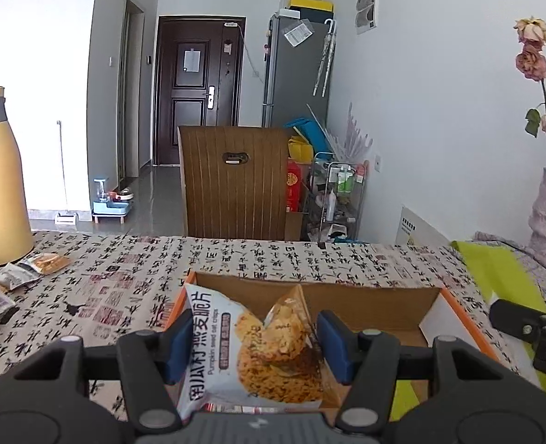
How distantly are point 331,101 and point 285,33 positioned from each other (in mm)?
708

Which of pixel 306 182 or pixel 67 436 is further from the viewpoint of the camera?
pixel 306 182

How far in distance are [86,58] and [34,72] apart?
0.47 metres

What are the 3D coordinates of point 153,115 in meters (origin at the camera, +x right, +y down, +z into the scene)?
(-1.555, -1.417, 4.231)

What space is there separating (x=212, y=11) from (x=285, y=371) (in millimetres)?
4744

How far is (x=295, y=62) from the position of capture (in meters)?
2.74

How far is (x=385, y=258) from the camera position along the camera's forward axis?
650 mm

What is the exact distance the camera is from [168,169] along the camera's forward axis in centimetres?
420.1

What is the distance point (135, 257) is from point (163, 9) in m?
4.46

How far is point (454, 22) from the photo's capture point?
3.547 feet

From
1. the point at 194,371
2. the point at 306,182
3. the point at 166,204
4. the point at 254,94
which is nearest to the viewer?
the point at 194,371

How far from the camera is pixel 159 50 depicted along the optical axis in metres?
3.99

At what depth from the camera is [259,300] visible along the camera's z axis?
0.41 m

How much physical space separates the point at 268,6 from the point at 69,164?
3240 millimetres

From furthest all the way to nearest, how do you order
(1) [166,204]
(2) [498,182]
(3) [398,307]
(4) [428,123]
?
1. (1) [166,204]
2. (4) [428,123]
3. (2) [498,182]
4. (3) [398,307]

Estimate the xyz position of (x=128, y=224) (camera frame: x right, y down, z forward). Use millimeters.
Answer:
(-1134, 15, 2572)

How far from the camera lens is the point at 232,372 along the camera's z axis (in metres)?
0.12

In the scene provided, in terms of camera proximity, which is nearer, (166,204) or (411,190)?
(411,190)

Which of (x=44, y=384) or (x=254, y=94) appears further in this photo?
(x=254, y=94)

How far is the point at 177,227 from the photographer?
2587 mm

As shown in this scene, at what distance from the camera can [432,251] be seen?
70.0cm

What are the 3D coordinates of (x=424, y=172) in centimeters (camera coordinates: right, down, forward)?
(66.3, -21.8, 140.7)

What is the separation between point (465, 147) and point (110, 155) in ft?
9.46
